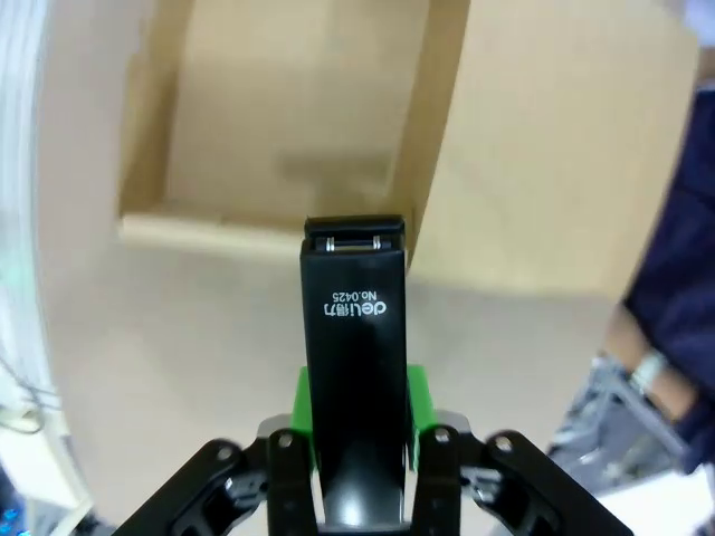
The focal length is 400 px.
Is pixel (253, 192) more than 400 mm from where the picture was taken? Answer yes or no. no
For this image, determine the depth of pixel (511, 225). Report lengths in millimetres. 245 mm
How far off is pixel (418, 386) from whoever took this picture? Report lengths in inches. 5.5 in
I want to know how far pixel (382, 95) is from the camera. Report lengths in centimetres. 28.3 cm
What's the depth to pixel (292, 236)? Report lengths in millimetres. 227 mm
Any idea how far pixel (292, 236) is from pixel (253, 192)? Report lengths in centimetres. 9.3 cm
